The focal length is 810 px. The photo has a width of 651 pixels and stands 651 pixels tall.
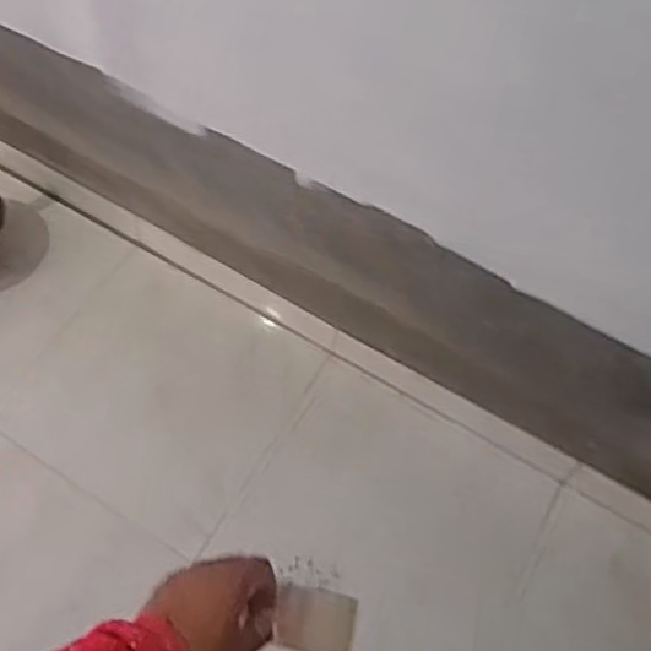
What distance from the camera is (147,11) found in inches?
47.67

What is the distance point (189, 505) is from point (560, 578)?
27.31 inches

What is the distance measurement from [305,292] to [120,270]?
45.4 centimetres

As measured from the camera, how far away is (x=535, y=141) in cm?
111.3

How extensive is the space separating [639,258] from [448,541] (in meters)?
0.669

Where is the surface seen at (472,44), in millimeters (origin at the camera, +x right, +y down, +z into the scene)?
(191, -367, 1060)

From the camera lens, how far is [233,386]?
1.686 meters

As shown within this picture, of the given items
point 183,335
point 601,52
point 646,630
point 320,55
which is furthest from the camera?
point 183,335

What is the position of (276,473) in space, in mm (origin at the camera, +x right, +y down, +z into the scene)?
(-95, 278, 1553)

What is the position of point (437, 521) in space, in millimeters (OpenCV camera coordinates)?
(203, 362, 1566)

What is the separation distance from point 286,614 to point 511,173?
2.374 ft

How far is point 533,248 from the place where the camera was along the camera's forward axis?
1223 mm

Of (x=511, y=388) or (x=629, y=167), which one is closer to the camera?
(x=629, y=167)

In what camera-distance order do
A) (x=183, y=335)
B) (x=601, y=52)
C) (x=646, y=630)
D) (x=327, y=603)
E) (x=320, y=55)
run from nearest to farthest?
1. (x=327, y=603)
2. (x=601, y=52)
3. (x=320, y=55)
4. (x=646, y=630)
5. (x=183, y=335)

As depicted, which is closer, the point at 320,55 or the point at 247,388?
the point at 320,55

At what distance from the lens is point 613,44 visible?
99.6cm

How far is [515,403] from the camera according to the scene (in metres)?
1.585

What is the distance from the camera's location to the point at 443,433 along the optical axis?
158.9 cm

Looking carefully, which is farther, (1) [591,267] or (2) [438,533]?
(2) [438,533]

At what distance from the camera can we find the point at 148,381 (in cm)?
167.7

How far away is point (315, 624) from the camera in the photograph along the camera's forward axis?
0.666 meters

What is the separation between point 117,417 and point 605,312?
0.934 m

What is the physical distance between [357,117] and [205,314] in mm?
732
